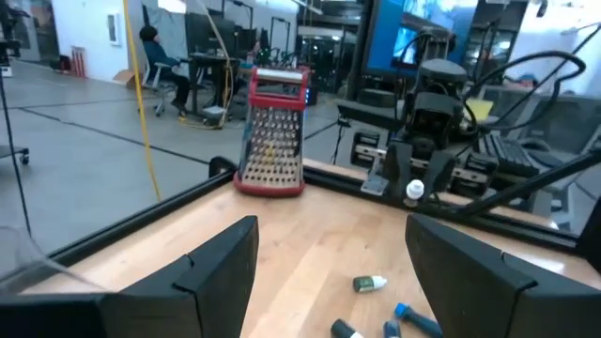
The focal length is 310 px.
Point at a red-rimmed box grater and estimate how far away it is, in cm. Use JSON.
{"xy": [268, 176], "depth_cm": 63.1}
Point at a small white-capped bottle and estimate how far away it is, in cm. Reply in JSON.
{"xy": [414, 191], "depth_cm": 33.2}
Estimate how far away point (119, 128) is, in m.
3.805
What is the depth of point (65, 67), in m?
5.752
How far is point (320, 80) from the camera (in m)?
5.226
